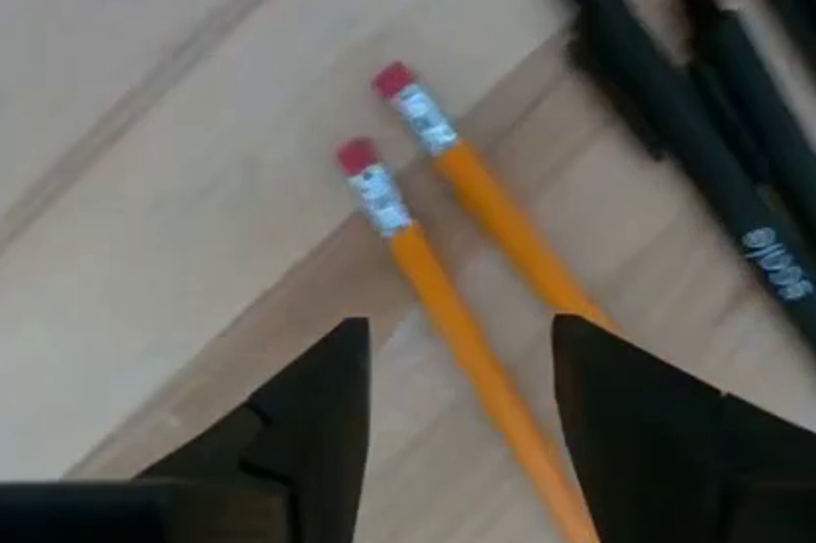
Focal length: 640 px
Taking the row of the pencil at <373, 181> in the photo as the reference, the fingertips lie below it.
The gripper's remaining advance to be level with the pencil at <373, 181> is 0.03 m.
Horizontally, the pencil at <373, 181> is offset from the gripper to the left.
